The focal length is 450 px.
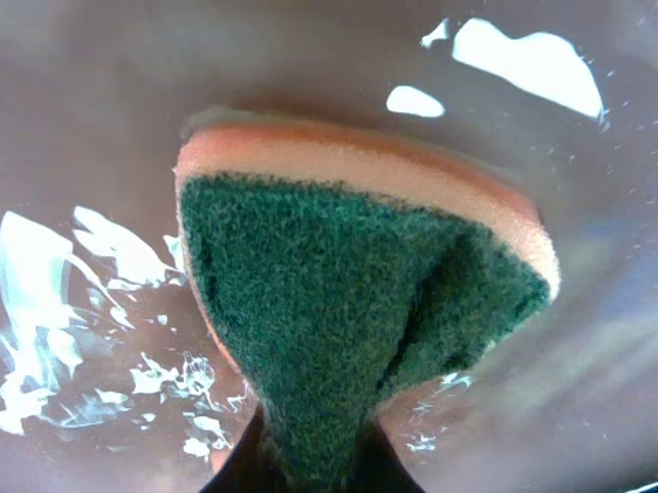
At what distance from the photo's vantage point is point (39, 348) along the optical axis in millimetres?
90

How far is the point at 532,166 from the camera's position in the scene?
0.068 meters

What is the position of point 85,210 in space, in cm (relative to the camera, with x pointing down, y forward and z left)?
(-0.6, 7.4, 4.1)

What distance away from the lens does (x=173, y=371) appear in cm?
9.1

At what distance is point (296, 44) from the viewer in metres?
0.059

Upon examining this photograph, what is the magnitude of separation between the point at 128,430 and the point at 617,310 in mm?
106

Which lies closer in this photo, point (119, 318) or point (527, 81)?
point (527, 81)

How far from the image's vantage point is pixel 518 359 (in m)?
0.088

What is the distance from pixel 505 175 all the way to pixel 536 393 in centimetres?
5.1

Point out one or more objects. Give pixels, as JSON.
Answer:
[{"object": "sponge", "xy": [351, 274]}]

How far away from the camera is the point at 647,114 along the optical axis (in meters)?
0.067

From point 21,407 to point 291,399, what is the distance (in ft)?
0.239

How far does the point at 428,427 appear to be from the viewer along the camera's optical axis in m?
0.098

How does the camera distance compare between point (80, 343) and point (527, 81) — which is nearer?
point (527, 81)

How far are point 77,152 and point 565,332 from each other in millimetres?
91

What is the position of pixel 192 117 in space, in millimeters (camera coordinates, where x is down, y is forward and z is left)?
(-19, 65, 20)

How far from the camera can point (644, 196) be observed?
0.074 meters

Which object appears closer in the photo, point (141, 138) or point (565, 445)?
point (141, 138)
